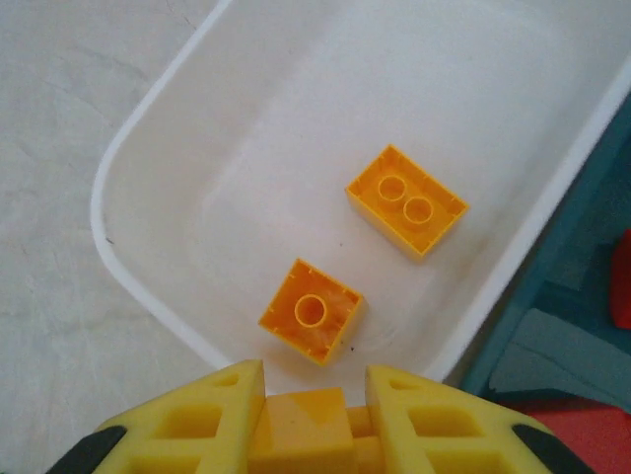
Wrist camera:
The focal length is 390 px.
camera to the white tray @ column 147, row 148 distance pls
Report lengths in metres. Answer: 0.177 metres.
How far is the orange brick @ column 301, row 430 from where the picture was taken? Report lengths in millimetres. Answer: 71 millimetres.
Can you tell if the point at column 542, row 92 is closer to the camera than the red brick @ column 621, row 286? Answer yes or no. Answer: No.
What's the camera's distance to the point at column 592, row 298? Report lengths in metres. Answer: 0.170 metres.
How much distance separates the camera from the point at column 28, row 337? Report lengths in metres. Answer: 0.228 metres.
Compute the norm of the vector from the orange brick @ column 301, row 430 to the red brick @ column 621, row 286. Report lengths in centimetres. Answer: 16.0 centimetres.
